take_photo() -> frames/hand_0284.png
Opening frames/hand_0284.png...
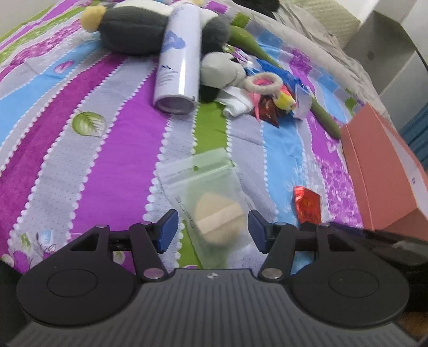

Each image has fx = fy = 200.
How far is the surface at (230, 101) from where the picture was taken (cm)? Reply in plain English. The depth is 30.1 centimetres.
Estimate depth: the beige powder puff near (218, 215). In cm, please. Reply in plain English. The depth is 19.5 centimetres.
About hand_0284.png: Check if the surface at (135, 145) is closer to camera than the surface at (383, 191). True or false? True
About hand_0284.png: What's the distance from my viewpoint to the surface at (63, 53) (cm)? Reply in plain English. 26.0 centimetres, roughly.
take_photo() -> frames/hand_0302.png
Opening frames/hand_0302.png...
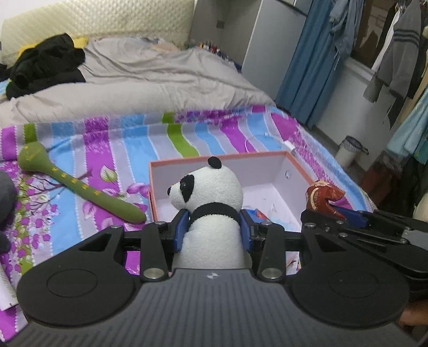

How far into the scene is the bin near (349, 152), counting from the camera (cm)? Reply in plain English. The camera is 173.8 centimetres from the bin near (349, 152).
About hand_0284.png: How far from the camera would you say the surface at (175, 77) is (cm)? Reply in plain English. About 23.2 centimetres from the camera.
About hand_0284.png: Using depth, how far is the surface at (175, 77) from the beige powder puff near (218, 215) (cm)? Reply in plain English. I'd say 17.4 centimetres.
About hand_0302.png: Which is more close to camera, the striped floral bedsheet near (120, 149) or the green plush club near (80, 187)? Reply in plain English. It's the green plush club.
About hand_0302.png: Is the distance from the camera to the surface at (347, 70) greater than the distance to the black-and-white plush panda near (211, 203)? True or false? True
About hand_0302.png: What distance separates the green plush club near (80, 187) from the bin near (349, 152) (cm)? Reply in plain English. About 219.8 centimetres, straight-line.
